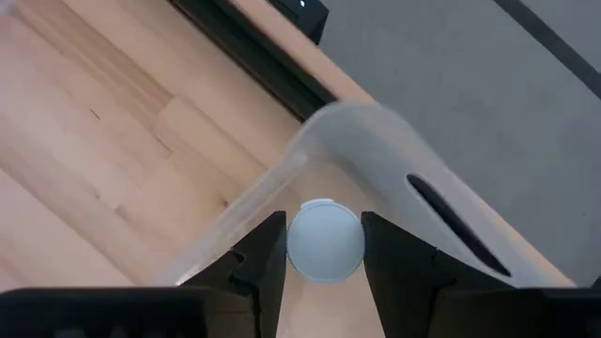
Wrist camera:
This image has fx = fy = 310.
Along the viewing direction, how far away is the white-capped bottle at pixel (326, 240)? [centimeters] The white-capped bottle at pixel (326, 240) sits about 9.7cm away.
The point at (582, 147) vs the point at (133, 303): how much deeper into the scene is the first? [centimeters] Close to 93.3cm.
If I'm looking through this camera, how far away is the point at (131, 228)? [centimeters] It's about 16.9cm away.
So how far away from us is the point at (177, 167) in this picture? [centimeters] Estimated at 17.3cm.
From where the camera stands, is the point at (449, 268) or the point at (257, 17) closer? The nearer one is the point at (449, 268).
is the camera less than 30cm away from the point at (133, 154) yes
